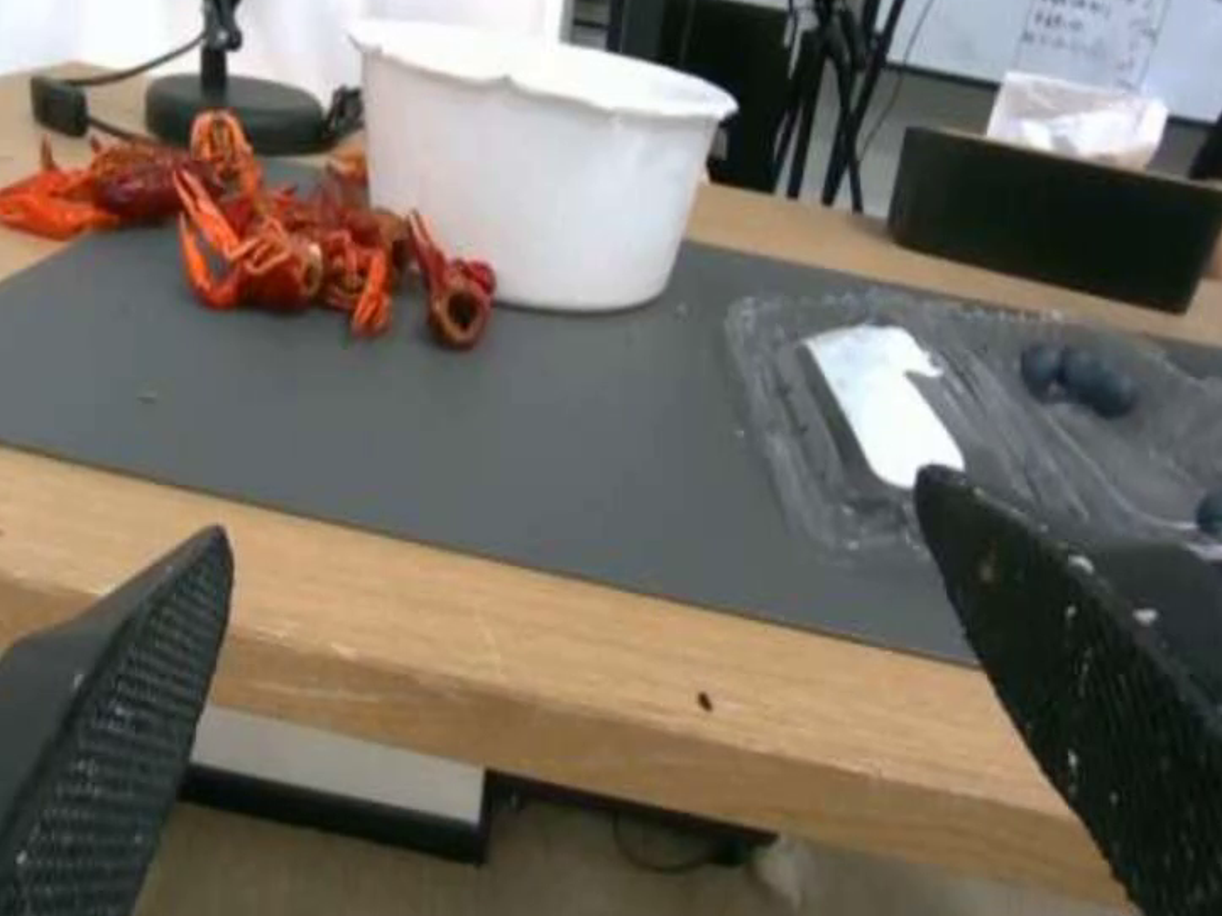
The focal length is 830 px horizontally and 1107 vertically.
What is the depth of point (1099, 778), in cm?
8.5
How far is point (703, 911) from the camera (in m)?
1.15
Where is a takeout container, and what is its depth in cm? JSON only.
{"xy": [548, 159], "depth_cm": 40.6}
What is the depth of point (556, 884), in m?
1.15
